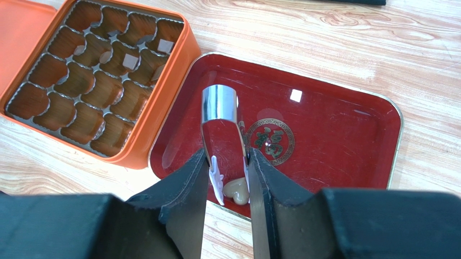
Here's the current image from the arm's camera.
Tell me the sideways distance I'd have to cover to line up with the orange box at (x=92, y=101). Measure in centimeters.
left by 16 cm
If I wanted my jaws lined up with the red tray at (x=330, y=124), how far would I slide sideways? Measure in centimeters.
right by 11 cm
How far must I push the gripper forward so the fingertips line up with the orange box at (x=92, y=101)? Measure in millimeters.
116 mm
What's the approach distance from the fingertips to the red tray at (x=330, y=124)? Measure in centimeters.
9 cm
